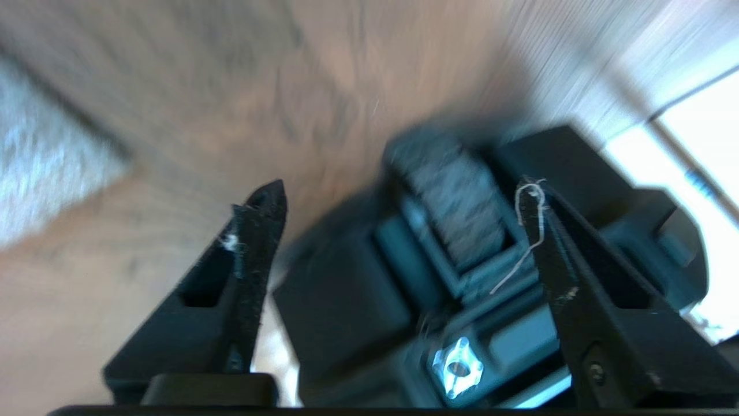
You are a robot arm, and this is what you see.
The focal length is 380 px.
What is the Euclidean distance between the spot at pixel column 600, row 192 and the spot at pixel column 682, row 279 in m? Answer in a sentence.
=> That's roughly 0.111 m.
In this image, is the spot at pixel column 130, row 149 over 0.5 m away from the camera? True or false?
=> false
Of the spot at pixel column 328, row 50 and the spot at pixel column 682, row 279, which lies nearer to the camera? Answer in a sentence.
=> The spot at pixel column 328, row 50 is the nearer one.
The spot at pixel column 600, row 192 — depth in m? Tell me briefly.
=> Depth: 0.368 m.
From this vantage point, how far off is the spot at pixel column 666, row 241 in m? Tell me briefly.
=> Estimated at 0.293 m.
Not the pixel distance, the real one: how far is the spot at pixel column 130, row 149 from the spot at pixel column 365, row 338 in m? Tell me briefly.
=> Roughly 0.234 m.
